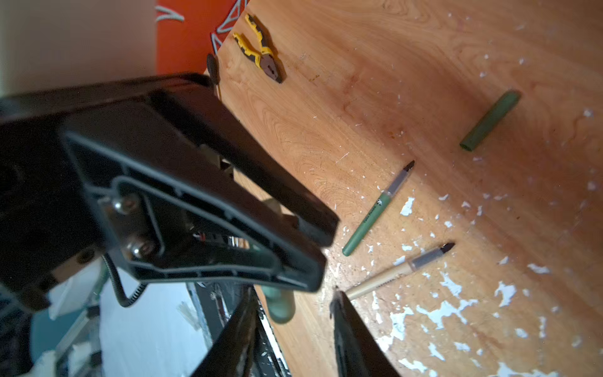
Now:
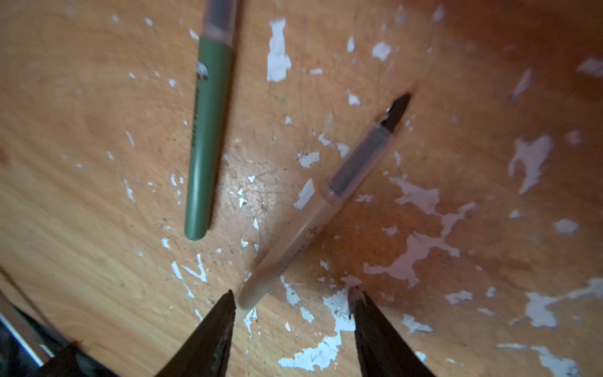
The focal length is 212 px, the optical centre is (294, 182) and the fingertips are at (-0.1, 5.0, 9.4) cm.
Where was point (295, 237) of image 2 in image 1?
[387, 276]
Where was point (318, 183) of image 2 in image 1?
[407, 259]
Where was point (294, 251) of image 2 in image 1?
[384, 282]
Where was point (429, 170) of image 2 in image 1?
[458, 276]
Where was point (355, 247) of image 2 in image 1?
[415, 294]
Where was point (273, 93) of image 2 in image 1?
[400, 218]
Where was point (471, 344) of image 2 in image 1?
out of view
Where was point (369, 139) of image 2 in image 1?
[434, 252]
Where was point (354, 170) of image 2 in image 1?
[424, 260]
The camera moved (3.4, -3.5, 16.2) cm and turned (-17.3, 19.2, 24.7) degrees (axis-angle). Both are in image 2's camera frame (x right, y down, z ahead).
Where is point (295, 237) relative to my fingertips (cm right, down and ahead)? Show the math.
In image 1: (387, 276)
Lens distortion: small, but non-square pixels can throw off triangulation
Estimated depth ≈ 8.8 cm
Right of the camera ≈ 0.0 cm
Down from the camera ≈ 2.1 cm
Offset = (right, down, depth) − fingertips = (0.0, 2.1, 8.8) − (-0.1, 5.0, 9.4) = (0.1, -2.9, -0.6) cm
Between the fingers? no
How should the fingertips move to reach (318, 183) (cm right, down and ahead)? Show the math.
In image 1: (407, 259)
Lens distortion: small, but non-square pixels can throw off triangulation
Estimated depth ≈ 9.1 cm
Right of the camera = (x − centre x) × depth / focal length = (318 − 294) × 9.1 / 212 = 1.0 cm
Down from the camera = (y − centre y) × depth / focal length = (183 − 182) × 9.1 / 212 = 0.0 cm
Offset = (right, down, depth) − fingertips = (1.0, 0.0, 9.1) − (-0.1, 5.0, 9.4) = (1.1, -5.0, -0.3) cm
Between the fingers? no
